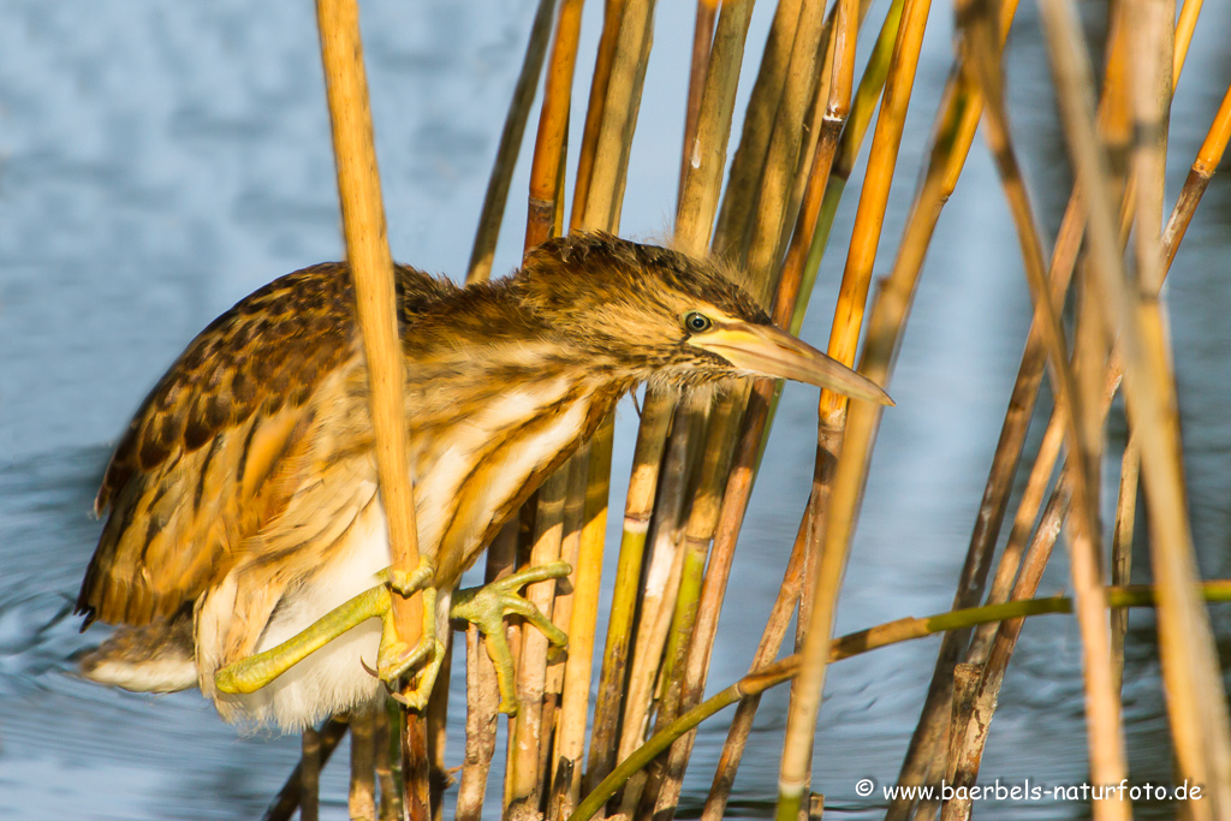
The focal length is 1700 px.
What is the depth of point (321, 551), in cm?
41.0
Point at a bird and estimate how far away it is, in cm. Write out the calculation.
Pixel: (304, 460)
Edge pixels: (83, 626), (735, 275)
Size in pixels = √((735 − 83)² + (626 − 275)²) = 740 px
Physical size ≈ 18.0 cm
Depth = focal length × physical size ÷ size in pixels = 1700 × 18.0 ÷ 740 = 41.4 cm
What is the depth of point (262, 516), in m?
0.42
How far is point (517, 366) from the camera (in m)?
0.41
